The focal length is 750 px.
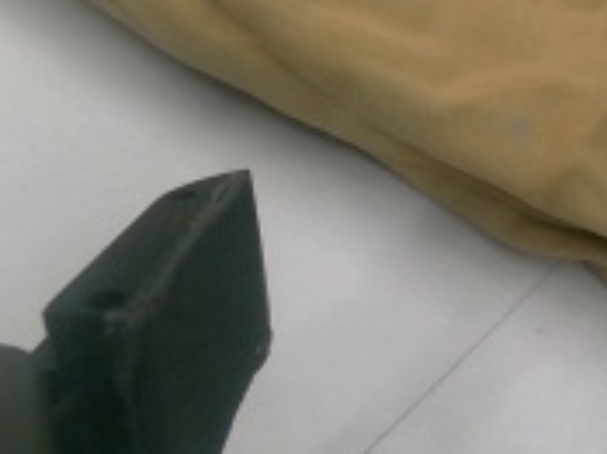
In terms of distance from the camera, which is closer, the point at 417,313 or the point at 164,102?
the point at 417,313

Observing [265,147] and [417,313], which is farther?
[265,147]

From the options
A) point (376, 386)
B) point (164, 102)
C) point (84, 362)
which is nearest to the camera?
point (84, 362)

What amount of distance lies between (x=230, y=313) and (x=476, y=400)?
7.5 centimetres

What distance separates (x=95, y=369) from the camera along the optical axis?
77 millimetres

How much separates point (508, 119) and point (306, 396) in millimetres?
79

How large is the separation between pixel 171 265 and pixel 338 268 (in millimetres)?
92

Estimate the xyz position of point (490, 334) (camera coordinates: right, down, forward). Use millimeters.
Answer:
(42, 24, 164)

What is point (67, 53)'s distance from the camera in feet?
0.694

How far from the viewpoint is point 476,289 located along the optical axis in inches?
6.71

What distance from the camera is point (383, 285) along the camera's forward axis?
0.172m

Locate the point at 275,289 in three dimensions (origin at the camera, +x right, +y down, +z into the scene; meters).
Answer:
(-0.006, 0.014, 0.173)

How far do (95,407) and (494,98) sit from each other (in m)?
0.129

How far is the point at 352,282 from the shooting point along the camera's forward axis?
17.3 centimetres

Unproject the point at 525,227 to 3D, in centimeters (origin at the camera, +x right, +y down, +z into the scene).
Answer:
(5.4, 0.0, 17.7)

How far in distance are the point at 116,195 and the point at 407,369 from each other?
0.264ft

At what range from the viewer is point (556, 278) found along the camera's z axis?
17.3cm

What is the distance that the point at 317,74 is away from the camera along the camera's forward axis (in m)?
0.186

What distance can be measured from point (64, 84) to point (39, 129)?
15 mm

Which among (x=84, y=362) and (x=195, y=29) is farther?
(x=195, y=29)

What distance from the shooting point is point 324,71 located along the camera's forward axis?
185 mm

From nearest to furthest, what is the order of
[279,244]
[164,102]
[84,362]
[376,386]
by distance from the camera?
[84,362] < [376,386] < [279,244] < [164,102]

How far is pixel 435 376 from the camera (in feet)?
0.521
